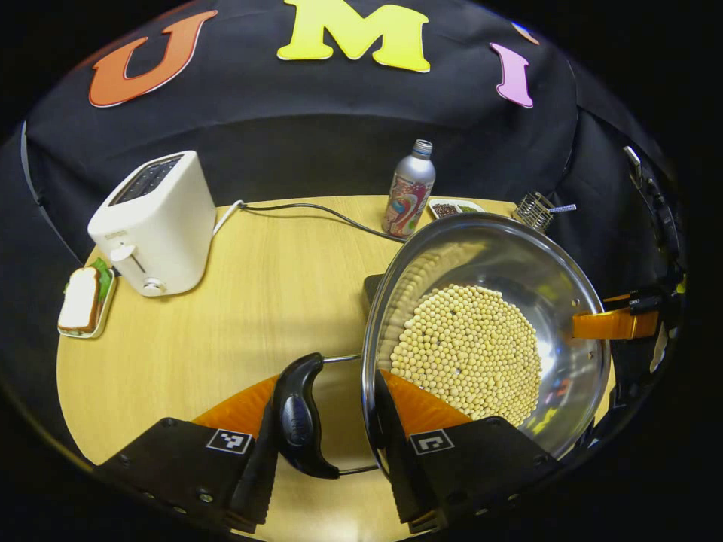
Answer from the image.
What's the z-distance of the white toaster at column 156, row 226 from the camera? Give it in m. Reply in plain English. 0.179 m from the camera.
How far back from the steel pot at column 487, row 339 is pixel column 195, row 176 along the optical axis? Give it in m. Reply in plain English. Pixel column 195, row 176 sits 0.089 m further back.
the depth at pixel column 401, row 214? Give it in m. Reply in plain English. It's roughly 0.348 m from the lens.
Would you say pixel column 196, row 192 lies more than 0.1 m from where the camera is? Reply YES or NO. YES
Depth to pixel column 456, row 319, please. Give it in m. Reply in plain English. Pixel column 456, row 319 sits about 0.193 m away.
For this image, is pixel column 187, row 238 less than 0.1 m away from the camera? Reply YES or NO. NO
